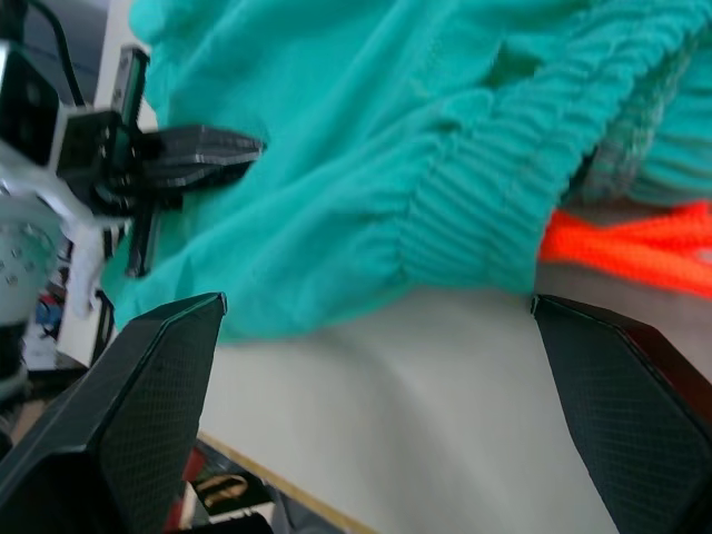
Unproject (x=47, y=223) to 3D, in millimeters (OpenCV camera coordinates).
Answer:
(-187, -24, 259)

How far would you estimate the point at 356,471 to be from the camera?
14.6 cm

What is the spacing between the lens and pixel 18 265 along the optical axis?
0.26 metres

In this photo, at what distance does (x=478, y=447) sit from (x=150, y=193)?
0.20m

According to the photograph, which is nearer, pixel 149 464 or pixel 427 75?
pixel 149 464

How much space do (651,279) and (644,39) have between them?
0.04 meters

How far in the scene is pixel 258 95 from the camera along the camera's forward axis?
7.50 inches

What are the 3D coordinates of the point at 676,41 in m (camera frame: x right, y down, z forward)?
(0.049, -0.034, 0.065)

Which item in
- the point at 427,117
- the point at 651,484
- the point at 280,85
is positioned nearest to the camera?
the point at 651,484

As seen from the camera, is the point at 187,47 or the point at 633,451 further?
the point at 187,47

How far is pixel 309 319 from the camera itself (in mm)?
133

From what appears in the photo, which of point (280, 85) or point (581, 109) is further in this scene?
point (280, 85)

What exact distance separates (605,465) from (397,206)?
0.06 metres

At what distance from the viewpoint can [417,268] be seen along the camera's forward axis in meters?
0.09

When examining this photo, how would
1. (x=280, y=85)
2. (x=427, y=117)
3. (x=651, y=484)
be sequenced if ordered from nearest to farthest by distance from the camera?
(x=651, y=484) → (x=427, y=117) → (x=280, y=85)

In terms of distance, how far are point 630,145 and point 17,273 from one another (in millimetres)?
313

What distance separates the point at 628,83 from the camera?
68 mm

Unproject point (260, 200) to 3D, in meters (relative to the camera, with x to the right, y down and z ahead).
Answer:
(-0.035, -0.023, 0.161)

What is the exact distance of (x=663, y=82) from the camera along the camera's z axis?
0.07 m

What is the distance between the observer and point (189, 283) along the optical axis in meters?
0.19

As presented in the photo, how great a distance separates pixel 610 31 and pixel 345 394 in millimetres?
126

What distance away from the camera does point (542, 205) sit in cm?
7.3

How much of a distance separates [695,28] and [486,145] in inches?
1.32
